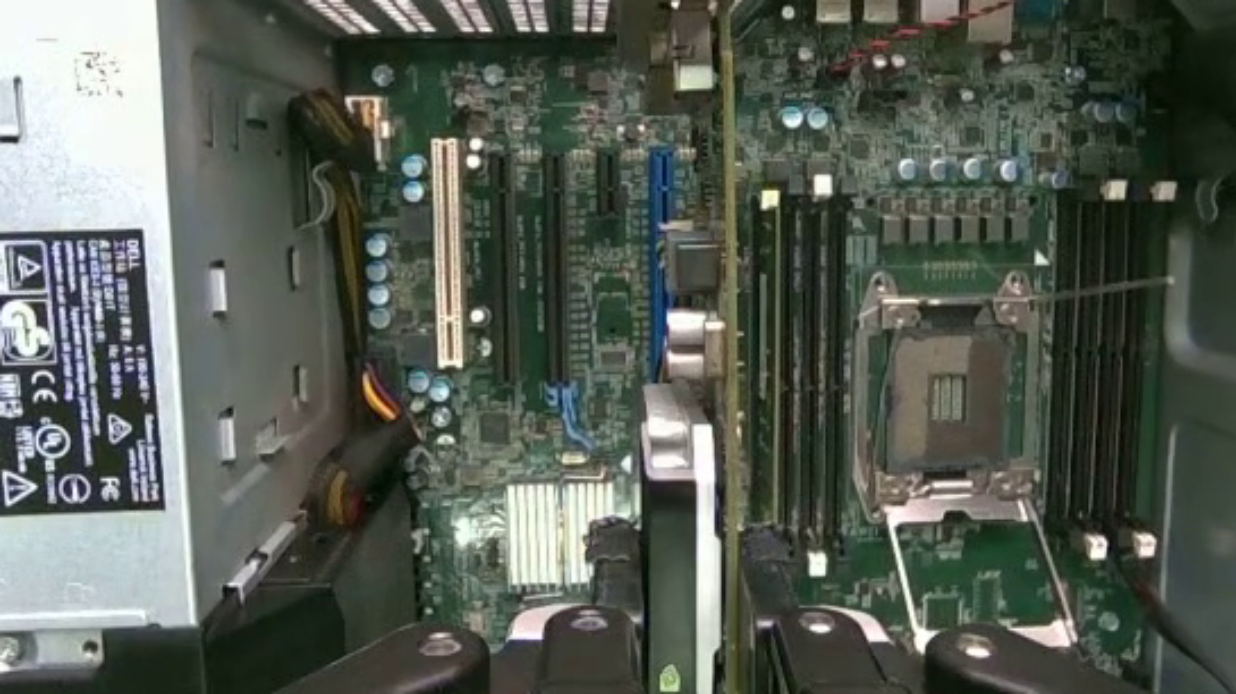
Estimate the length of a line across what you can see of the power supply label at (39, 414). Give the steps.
Real size ≈ 6.3 cm
Opposite edges: (29, 235), (46, 514)
Size in the image = √((46 - 29)² + (514 - 235)²) = 280 px
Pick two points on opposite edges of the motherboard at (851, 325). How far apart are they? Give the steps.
Real size ≈ 31.8 cm
Opposite edges: (371, 332), (1158, 322)
Size in the image = √((1158 - 371)² + (332 - 322)²) = 787 px
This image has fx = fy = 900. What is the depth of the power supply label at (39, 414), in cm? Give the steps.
Distance = focal length · real size / size in the image = 900 · 6.3 / 280 = 20.2 cm
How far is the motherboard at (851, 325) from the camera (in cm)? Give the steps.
Distance = focal length · real size / size in the image = 900 · 31.8 / 787 = 36.4 cm
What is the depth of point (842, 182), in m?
0.333
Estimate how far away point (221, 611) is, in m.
0.218
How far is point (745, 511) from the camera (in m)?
0.358
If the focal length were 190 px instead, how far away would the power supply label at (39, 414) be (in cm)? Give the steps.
Distance = focal length · real size / size in the image = 190 · 6.3 / 280 = 4.3 cm
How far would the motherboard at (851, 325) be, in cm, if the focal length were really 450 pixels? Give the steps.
Distance = focal length · real size / size in the image = 450 · 31.8 / 787 = 18.2 cm
